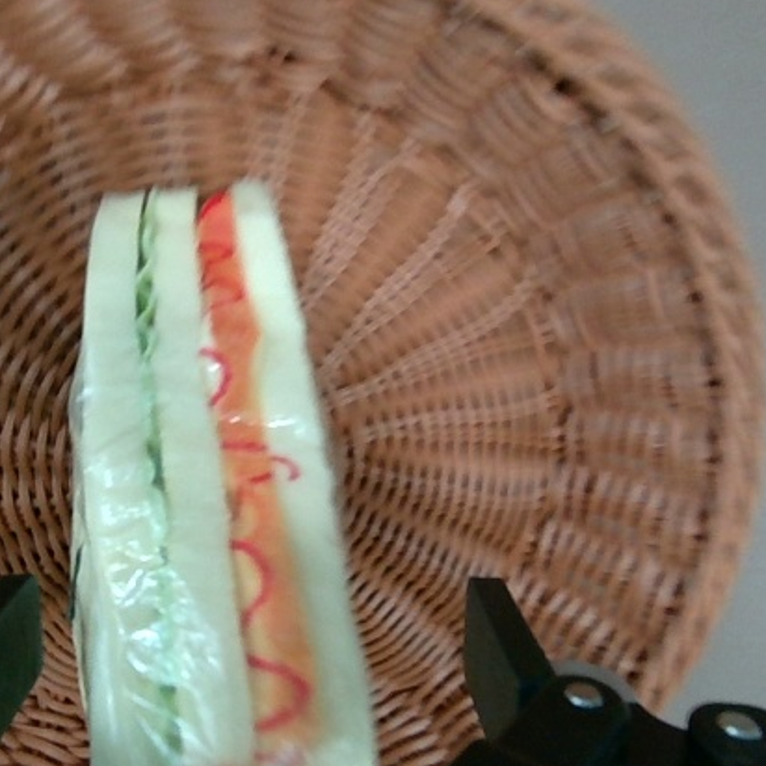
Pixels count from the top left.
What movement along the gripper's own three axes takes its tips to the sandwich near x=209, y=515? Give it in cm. 0.8 to the left, 2.5 up and 1.8 back
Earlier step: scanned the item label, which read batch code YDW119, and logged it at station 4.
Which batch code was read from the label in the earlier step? YDW119
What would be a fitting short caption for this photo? Wrapped sandwich in a wicker basket
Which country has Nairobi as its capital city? Nairobi is the capital of Kenya.
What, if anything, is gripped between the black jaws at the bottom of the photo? Nothing yet
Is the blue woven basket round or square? It's round, but brown, not blue
